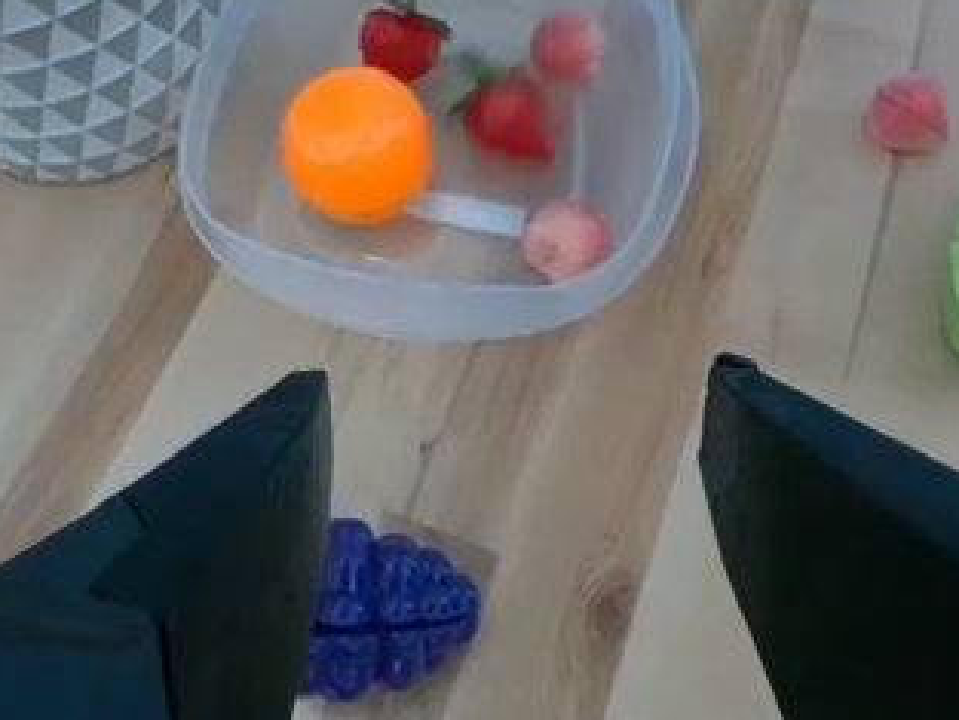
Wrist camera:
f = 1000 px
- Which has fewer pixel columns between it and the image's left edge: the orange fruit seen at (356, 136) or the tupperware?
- the orange fruit
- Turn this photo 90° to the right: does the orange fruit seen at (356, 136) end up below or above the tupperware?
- above
